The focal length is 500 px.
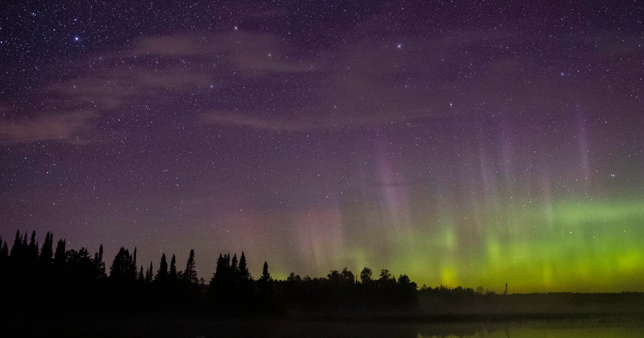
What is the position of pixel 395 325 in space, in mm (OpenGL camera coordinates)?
(11017, -23586, -72925)

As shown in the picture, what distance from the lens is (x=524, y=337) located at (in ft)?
162

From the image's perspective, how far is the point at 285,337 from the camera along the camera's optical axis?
5085 centimetres

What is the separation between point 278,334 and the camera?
181 ft

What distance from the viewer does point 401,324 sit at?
76.6 m

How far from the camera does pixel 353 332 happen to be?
5724 cm

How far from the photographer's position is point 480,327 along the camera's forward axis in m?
69.4

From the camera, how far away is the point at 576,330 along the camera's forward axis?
187ft

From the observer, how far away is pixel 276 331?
2369 inches

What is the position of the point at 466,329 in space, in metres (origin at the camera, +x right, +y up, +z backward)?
(19.24, -21.52, -64.59)

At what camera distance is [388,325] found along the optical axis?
245 feet
